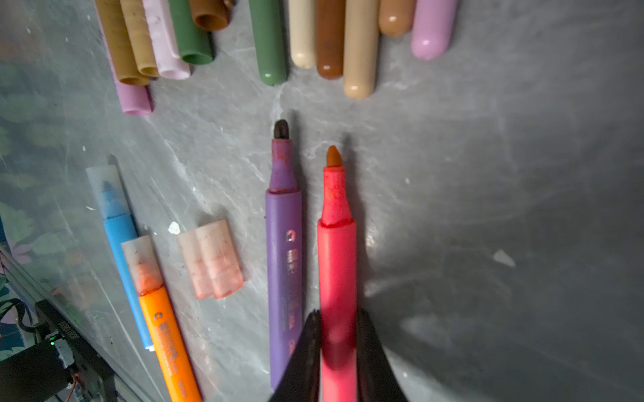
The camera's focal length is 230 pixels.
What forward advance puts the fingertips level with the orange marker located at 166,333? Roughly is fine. 4 centimetres.
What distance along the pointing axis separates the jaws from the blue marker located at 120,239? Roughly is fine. 7 centimetres.
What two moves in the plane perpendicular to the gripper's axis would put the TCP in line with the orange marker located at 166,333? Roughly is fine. 12 centimetres to the left and 7 centimetres down.
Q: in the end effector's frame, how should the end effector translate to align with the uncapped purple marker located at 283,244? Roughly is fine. 2 centimetres to the left and 3 centimetres up.
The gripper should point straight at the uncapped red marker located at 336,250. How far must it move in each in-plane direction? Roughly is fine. 0 centimetres to the right and 3 centimetres up.
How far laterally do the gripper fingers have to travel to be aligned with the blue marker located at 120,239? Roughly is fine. 15 centimetres to the left.
